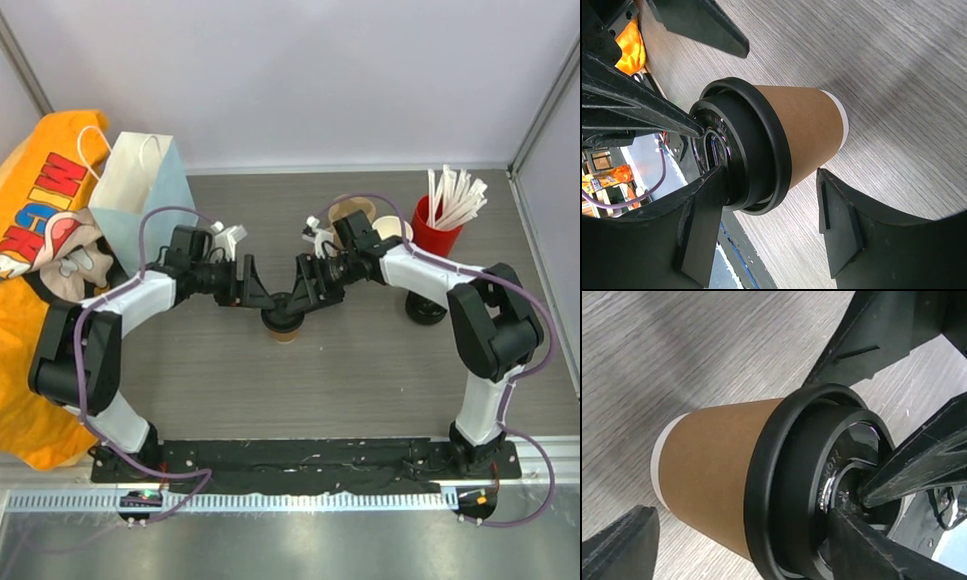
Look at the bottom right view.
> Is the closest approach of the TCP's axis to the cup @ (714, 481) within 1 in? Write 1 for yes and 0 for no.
1
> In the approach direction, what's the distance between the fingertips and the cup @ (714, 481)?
Estimated 19 mm.
